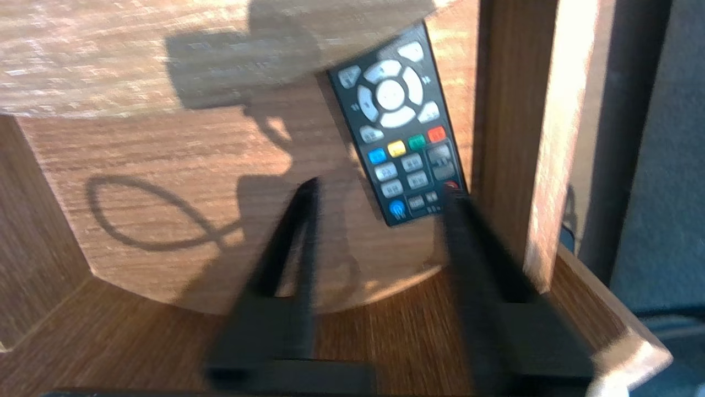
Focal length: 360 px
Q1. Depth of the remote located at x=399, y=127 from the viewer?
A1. 7.1 in

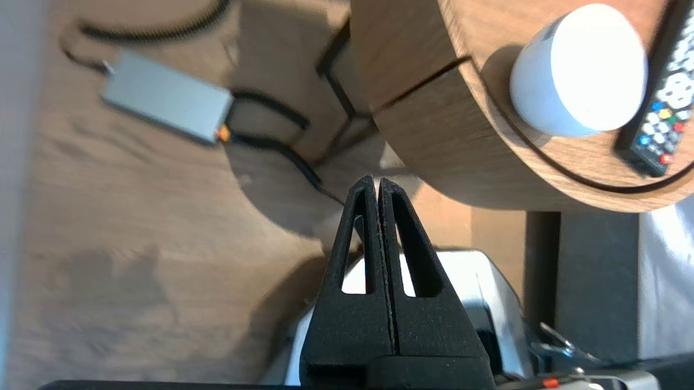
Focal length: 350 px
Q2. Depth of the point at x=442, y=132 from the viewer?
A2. 12.3 in

